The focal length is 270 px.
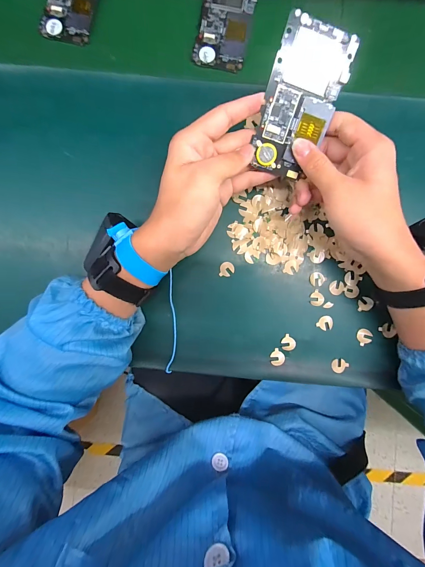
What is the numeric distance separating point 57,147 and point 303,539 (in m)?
0.465

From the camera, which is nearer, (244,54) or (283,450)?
(244,54)

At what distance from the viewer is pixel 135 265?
0.881 ft

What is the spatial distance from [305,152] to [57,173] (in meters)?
0.298

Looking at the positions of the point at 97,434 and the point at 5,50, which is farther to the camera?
the point at 97,434

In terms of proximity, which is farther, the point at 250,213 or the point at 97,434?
the point at 97,434

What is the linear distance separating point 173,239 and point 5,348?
8.25 inches

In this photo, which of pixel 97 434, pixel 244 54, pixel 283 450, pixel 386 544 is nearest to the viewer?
pixel 386 544

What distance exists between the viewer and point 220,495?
26.1 cm

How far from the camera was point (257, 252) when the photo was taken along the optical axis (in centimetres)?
32.8

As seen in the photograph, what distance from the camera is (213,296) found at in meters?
0.340

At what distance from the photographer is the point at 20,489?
24.0cm

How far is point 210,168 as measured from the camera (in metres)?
0.221

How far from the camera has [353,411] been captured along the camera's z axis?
0.479m

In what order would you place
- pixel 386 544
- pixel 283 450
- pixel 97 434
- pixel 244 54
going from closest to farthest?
pixel 386 544, pixel 244 54, pixel 283 450, pixel 97 434

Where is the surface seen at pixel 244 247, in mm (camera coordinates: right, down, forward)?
(41, -45, 328)

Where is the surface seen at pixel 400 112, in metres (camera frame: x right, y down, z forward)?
(0.223, -0.203, 0.296)

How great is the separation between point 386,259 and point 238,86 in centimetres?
27.6

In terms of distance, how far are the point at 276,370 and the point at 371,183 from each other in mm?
230

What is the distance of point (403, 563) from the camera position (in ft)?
0.698

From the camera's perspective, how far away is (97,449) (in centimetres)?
110.7

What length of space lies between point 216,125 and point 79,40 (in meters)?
0.265

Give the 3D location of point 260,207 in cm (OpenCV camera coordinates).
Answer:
(6.0, -9.3, 32.3)
